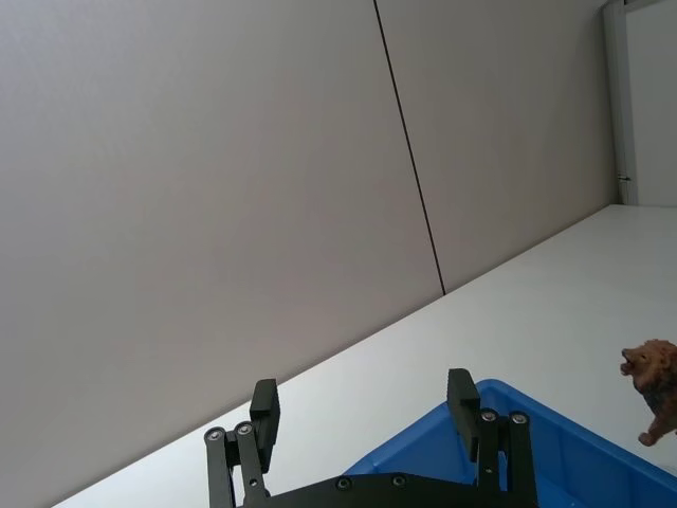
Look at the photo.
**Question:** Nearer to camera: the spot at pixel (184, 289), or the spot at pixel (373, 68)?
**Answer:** spot at pixel (184, 289)

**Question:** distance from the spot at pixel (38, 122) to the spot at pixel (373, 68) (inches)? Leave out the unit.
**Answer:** 15.0

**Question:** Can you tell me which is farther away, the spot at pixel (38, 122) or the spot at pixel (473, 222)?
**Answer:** spot at pixel (473, 222)

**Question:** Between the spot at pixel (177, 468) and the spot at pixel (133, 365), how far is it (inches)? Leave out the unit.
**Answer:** 4.6

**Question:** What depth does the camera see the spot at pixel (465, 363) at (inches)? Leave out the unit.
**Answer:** 18.9

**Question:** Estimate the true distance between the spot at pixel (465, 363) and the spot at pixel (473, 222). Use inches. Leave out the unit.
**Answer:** 9.9

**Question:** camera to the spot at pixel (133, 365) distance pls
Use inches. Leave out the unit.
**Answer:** 17.9

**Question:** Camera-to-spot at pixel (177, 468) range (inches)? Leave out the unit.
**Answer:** 17.1

